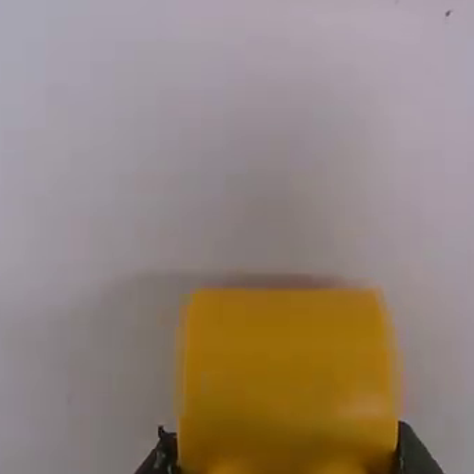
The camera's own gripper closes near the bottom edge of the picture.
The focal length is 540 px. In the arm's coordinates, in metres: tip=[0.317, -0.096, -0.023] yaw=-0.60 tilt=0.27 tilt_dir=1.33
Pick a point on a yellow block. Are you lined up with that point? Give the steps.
Yellow block: pixel (287, 365)
Spot straight below the gripper: (260, 462)
Gap right in the image ~ 0.005 m
Gap up in the image ~ 0.023 m
Image right, in the arm's axes = (cos(yaw), sin(yaw)) = (cos(-0.60), sin(-0.60)) = (0.825, -0.565)
Image up, in the arm's axes = (-sin(yaw), cos(yaw)) = (0.565, 0.825)
Move = gap right * image right + gap up * image up = 0.005 * (0.825, -0.565) + 0.023 * (0.565, 0.825) = (0.017, 0.016) m
Target = tip + move = (0.317, -0.096) + (0.017, 0.016) = (0.334, -0.080) m
Distance to move = sqrt(0.017**2 + 0.016**2) = 0.023 m
Lined up (within 0.02 m)? 0.023 >= 0.02, so no
